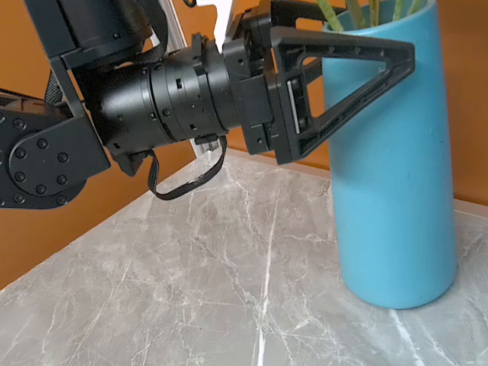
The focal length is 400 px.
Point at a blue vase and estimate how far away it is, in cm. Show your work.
Position in the image: (391, 151)
Edge pixels: (330, 159), (450, 150)
Apparent span = sqrt((450 - 330)**2 + (159 - 150)**2) = 120 px
Actual span ~ 8.4 cm
Depth = focal length * actual span / apparent span = 400 * 8.4 / 120 = 28.0 cm
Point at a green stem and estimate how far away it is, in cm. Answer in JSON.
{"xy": [355, 8], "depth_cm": 28.4}
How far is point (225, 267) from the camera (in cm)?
46.8
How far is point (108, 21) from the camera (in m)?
0.24
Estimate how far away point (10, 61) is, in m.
0.59
